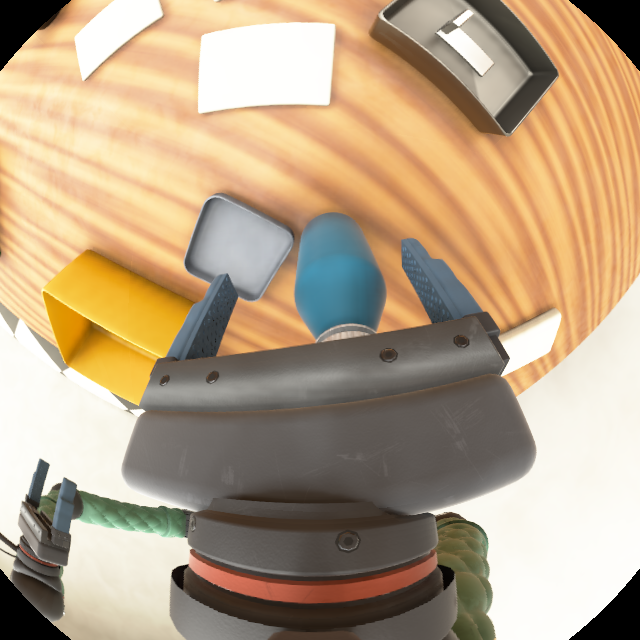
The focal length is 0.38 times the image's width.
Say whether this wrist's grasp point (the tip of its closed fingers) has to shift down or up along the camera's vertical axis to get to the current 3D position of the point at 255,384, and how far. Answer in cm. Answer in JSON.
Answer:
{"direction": "down", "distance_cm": 5.0}

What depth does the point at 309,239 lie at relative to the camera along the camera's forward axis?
0.19 meters

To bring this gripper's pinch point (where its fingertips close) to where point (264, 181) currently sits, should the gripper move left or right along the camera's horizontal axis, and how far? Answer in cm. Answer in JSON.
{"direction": "left", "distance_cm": 4.9}

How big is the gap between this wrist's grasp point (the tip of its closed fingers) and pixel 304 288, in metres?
0.01

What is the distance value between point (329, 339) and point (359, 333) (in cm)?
1.5

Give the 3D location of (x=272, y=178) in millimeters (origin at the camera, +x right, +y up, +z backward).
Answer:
(-45, 134, -201)

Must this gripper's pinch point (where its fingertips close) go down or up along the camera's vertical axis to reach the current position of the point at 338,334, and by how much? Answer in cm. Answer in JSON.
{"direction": "down", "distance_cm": 4.0}

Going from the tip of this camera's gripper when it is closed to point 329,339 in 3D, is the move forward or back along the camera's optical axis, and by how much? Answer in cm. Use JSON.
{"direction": "back", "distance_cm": 3.2}

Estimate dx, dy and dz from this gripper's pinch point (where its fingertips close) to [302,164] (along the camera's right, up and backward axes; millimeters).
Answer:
(-12, 111, -44)

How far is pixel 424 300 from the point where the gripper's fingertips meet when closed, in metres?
0.07

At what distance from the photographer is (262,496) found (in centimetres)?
3.9

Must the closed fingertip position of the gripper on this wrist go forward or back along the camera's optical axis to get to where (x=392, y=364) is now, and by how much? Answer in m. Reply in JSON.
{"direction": "back", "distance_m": 0.091}

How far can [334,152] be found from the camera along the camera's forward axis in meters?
0.19

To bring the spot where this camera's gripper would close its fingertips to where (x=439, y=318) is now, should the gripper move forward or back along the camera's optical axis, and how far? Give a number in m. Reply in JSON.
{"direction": "back", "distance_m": 0.054}

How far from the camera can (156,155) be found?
169 millimetres

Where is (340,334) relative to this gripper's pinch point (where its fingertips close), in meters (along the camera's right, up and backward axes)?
(0.014, -0.040, 0.033)

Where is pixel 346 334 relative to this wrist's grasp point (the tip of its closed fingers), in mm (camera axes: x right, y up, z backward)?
(16, -39, 34)

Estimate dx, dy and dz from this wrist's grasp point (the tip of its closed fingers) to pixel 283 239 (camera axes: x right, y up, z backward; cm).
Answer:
(-3.4, 5.1, -9.3)
